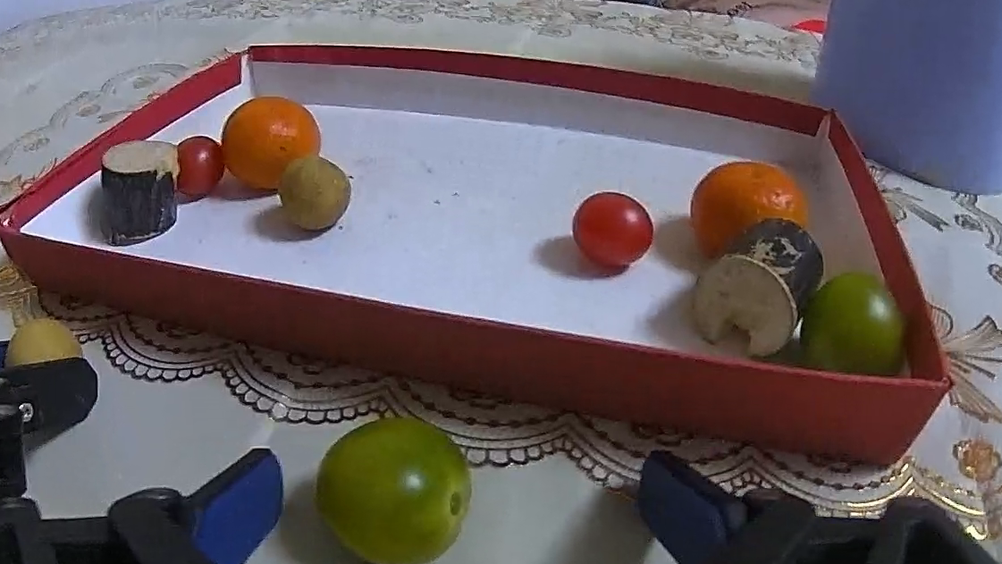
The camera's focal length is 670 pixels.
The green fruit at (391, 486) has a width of 0.03m.
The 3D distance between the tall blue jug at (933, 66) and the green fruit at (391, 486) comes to 0.35m.
